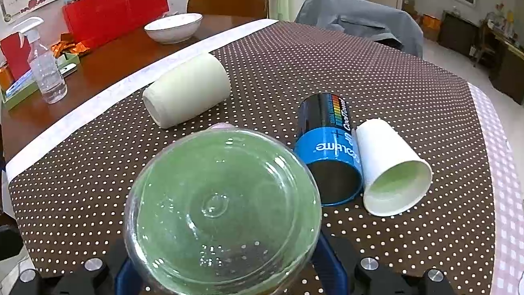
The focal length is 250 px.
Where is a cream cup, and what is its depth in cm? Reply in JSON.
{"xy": [187, 91], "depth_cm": 29.8}
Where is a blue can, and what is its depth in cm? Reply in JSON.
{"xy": [331, 149], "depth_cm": 19.1}
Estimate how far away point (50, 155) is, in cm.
31.5
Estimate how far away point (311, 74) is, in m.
0.419
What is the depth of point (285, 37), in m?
0.573
